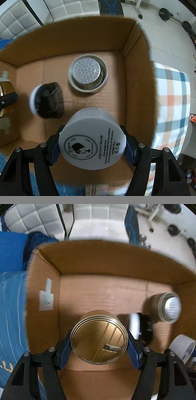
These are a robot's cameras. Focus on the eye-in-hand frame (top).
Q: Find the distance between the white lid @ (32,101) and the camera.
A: The white lid @ (32,101) sits about 13.6cm away.
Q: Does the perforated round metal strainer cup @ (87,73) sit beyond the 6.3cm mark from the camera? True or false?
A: true
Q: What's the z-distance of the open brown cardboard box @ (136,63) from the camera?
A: I'd estimate 13.4cm.
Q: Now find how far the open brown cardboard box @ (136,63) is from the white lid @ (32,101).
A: roughly 18.8cm
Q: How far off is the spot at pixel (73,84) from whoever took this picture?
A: 16.0cm, roughly.
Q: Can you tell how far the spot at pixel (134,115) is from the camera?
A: It's roughly 15.5cm from the lens.
